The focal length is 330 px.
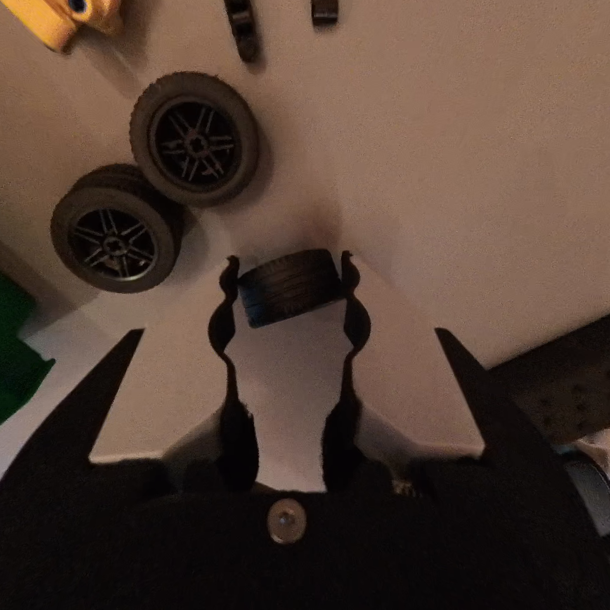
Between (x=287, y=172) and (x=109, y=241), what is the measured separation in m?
0.075

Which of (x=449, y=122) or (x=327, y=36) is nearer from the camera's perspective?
(x=327, y=36)

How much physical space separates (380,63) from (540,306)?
168 millimetres

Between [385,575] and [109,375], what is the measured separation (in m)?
0.068

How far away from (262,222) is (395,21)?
0.294ft

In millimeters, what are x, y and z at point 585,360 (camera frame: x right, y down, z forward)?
(171, 33, 211)

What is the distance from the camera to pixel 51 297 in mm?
156

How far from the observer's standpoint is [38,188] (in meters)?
0.129

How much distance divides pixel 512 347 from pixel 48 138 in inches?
10.60

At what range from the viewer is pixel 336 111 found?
13.0 cm

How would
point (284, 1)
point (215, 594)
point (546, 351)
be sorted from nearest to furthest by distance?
point (215, 594), point (284, 1), point (546, 351)

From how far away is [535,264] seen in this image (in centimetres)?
18.7

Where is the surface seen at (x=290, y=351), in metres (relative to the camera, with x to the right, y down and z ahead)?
(-0.009, 0.027, 0.198)

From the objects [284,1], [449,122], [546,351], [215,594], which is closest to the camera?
[215,594]

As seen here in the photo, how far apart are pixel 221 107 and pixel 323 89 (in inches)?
1.72

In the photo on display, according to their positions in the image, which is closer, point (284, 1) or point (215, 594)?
point (215, 594)

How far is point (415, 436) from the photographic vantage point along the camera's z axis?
0.222ft

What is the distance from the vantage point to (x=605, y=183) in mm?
165

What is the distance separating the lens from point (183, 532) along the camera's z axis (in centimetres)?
4.9

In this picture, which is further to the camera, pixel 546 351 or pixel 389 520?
pixel 546 351

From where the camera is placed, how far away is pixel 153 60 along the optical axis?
112 mm

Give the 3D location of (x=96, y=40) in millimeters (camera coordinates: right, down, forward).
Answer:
(-71, -90, 106)

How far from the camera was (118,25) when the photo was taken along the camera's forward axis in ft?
0.335
